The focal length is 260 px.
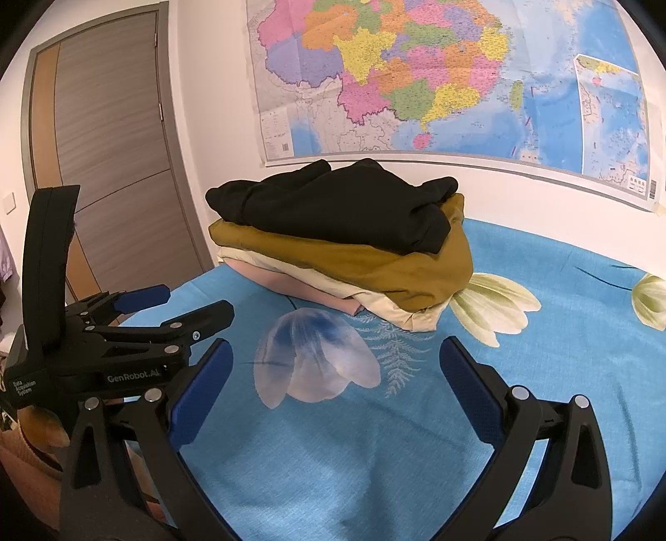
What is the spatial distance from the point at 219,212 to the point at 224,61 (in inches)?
26.33

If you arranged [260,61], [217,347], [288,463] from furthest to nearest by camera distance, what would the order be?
[260,61]
[288,463]
[217,347]

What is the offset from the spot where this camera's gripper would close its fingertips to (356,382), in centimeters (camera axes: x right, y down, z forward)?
(1.7, 6.6, 8.4)

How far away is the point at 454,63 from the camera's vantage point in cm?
26.4

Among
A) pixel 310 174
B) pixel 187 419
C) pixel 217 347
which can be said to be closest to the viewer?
pixel 187 419

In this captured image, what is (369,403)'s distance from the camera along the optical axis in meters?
0.192

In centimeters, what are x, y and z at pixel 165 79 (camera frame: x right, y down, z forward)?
(-91.2, -100.4, 84.7)

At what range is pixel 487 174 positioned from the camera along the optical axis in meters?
0.329

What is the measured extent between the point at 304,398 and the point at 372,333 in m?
0.101

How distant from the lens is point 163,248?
1.137m

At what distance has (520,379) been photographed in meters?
0.172

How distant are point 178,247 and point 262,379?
1.272 meters

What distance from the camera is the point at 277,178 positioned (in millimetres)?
421

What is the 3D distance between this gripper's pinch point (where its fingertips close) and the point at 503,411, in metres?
0.088

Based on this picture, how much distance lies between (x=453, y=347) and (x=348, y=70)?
50.9cm

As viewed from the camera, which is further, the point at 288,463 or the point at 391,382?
the point at 391,382

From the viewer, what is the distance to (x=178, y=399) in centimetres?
6.1

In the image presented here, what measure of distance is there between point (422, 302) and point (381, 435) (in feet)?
0.426

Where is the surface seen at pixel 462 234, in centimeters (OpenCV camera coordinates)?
(15.8, -4.1, 29.1)

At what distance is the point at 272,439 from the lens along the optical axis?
0.170m

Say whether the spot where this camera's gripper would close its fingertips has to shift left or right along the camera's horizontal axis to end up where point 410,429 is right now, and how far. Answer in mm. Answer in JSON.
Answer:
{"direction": "right", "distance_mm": 56}

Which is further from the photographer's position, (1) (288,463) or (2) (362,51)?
(2) (362,51)

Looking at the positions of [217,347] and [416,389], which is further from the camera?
[416,389]

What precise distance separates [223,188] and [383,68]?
36.9cm

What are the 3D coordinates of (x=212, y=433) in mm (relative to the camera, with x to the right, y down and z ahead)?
(-110, 146, 172)

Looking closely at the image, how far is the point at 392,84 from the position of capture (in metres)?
0.354

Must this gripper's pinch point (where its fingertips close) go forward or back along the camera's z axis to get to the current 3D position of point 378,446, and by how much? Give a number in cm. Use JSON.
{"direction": "forward", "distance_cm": 2.7}
